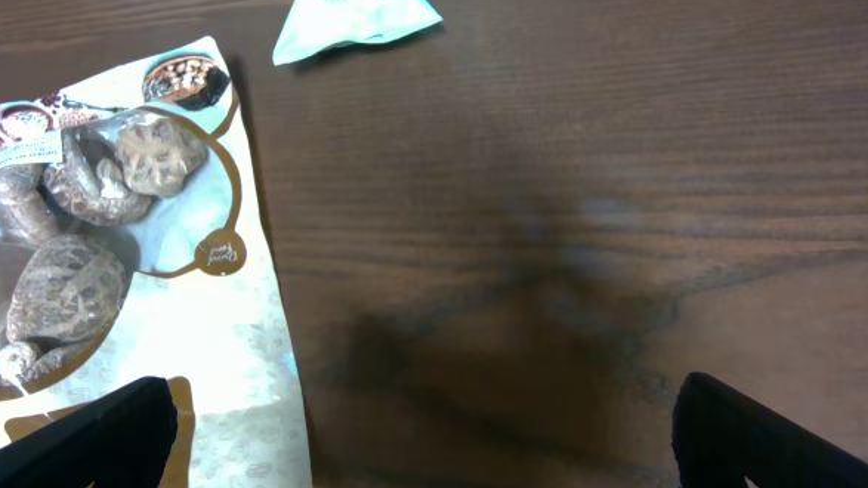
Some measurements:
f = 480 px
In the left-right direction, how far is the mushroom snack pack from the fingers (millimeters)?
138 mm left, approximately.
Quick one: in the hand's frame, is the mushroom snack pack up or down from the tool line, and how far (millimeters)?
2 mm up.
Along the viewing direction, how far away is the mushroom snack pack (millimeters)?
I'd say 215 mm.
